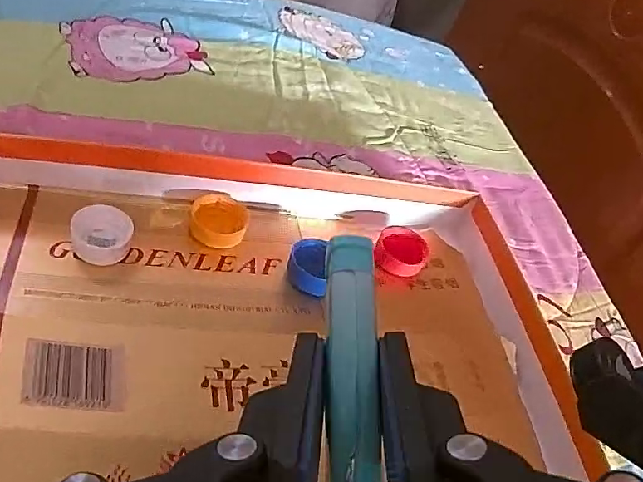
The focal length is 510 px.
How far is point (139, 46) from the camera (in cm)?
36.4
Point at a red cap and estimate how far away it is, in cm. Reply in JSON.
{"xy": [402, 251], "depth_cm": 29.1}
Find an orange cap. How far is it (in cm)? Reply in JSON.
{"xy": [218, 219], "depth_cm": 25.3}
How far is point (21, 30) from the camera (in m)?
0.33
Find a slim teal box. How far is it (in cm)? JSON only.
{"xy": [353, 384], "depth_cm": 10.8}
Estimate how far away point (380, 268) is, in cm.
28.1
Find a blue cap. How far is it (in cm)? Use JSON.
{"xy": [309, 265], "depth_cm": 24.7}
